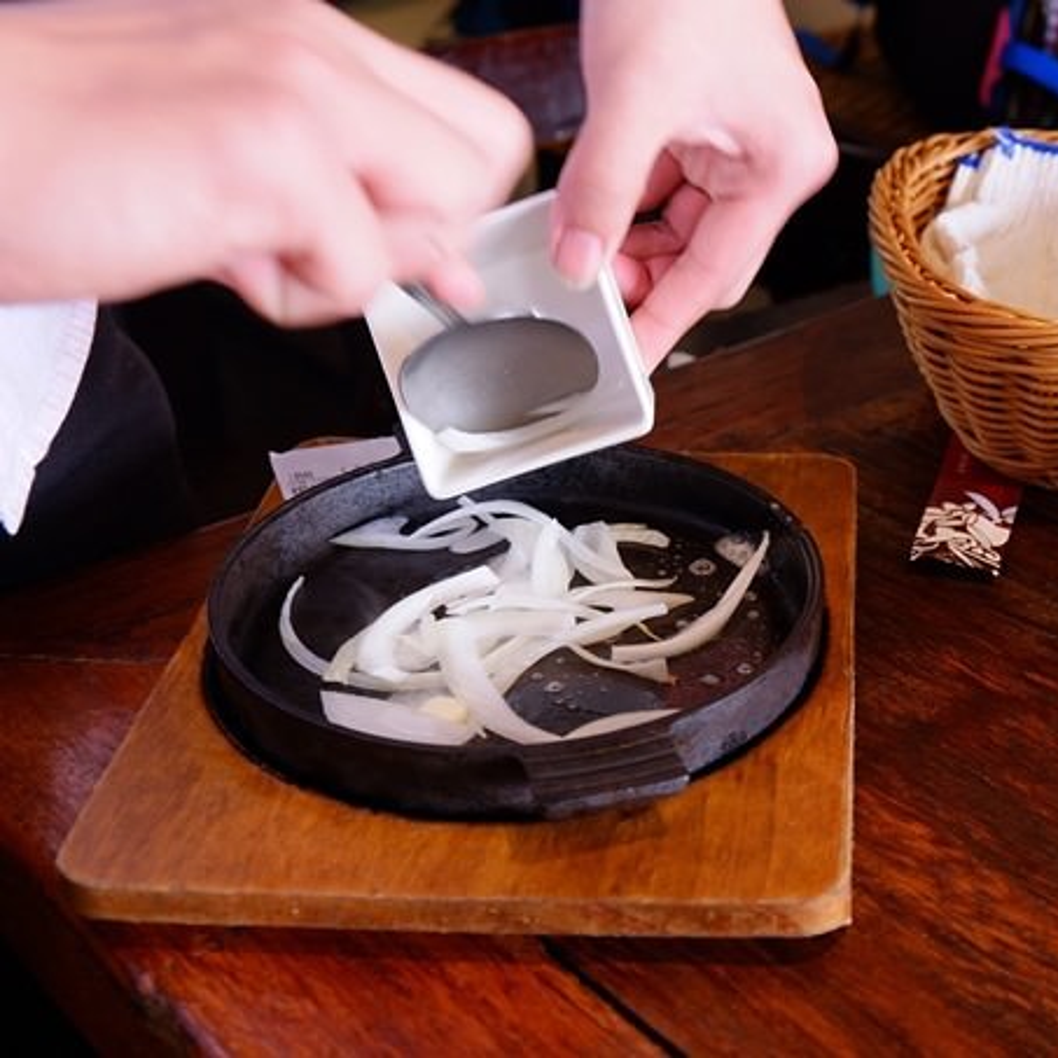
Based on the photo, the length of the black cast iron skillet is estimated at 20 centimeters.
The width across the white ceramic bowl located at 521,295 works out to 8 centimeters.
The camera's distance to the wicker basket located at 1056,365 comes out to 82 centimeters.
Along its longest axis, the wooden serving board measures 23 centimeters.
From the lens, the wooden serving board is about 69 centimeters away.
